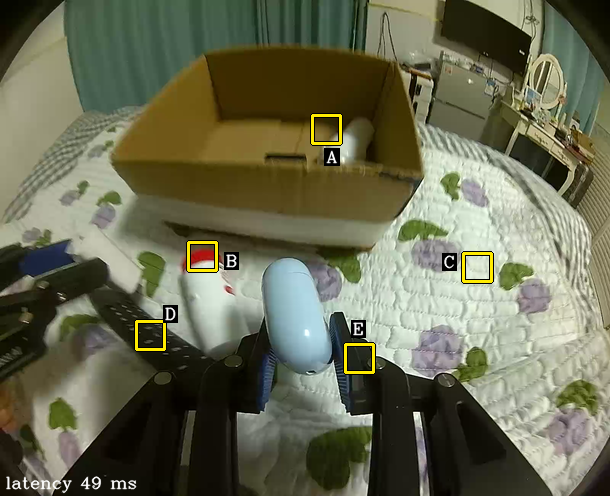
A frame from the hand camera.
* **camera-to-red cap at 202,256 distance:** 159 millimeters.
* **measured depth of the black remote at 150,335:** 125 millimeters.
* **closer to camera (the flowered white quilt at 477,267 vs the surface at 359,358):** The surface at 359,358.
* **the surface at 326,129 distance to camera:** 250 millimeters.
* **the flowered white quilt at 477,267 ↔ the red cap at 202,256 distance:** 230 millimeters.
